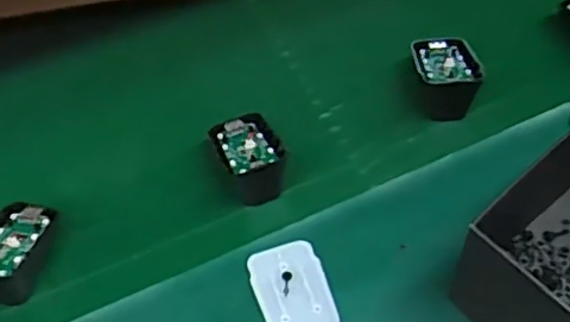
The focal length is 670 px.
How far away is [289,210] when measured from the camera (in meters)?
0.466

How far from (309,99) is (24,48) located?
27.1 cm

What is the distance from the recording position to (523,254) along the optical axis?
0.431 m

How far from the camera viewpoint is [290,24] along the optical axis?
0.586 meters

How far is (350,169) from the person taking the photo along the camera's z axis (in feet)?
1.611

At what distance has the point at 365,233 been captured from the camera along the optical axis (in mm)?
450

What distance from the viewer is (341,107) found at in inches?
20.86

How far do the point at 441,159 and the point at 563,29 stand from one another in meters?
0.189

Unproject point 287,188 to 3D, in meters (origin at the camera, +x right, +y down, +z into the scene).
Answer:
(0.002, 0.019, 0.478)

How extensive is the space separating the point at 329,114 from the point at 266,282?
156 mm

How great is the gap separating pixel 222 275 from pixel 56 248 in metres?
0.126

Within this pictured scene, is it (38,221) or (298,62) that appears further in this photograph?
(298,62)

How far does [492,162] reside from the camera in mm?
470

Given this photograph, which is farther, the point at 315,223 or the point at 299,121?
the point at 299,121

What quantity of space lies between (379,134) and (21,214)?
264 millimetres

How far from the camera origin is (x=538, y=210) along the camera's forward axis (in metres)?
0.449

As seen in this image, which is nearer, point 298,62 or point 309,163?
point 309,163

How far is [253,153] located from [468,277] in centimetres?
16.5

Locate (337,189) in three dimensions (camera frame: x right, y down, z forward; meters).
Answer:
(0.037, 0.020, 0.478)

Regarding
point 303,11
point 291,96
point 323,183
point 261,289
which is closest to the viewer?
point 261,289

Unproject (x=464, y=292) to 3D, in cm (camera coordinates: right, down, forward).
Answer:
(11.0, 8.1, 41.2)

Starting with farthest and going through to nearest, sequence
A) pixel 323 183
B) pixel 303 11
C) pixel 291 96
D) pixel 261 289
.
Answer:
1. pixel 303 11
2. pixel 291 96
3. pixel 323 183
4. pixel 261 289

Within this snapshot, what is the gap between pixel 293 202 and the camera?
1.545 ft
